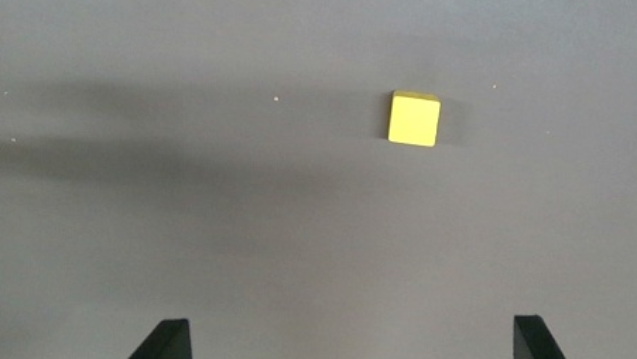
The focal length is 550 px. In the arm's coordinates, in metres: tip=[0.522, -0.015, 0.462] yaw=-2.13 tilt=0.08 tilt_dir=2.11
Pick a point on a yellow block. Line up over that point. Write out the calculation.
Yellow block: at (415, 110)
Going straight down, the gripper lands at: (390, 104)
Gap right in the image ~ 0.028 m
Gap up in the image ~ 0.000 m
Image right, in the arm's axes = (cos(yaw), sin(yaw)) = (cos(-2.13), sin(-2.13)) = (-0.531, -0.848)
Image up, in the arm's axes = (-sin(yaw), cos(yaw)) = (0.848, -0.531)
Move = gap right * image right + gap up * image up = 0.028 * (-0.531, -0.848) + 0.000 * (0.848, -0.531) = (-0.015, -0.024) m
New position = tip + move = (0.522, -0.015) + (-0.015, -0.024) = (0.507, -0.039) m
Length of the move = sqrt((-0.015)**2 + (-0.024)**2) = 0.028 m
Already lined up (within 0.02 m)? 0.028 >= 0.02, so no
